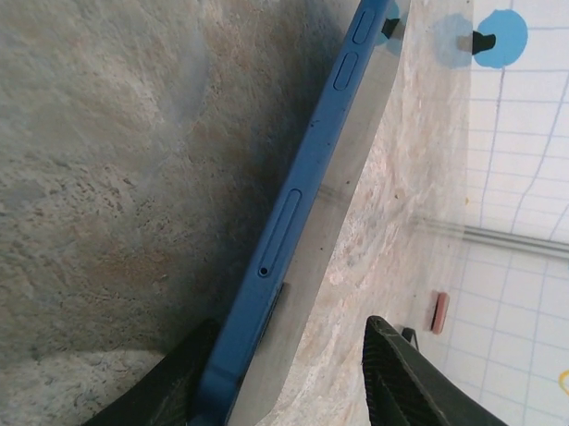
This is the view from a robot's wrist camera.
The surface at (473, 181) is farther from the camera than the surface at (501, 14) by 35 cm.
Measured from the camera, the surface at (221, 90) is 8 cm away.
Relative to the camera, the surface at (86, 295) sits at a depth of 6 cm.
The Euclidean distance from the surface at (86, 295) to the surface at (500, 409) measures 101 cm.
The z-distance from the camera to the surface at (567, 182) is 65 cm.
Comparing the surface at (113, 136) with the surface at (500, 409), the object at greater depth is the surface at (500, 409).
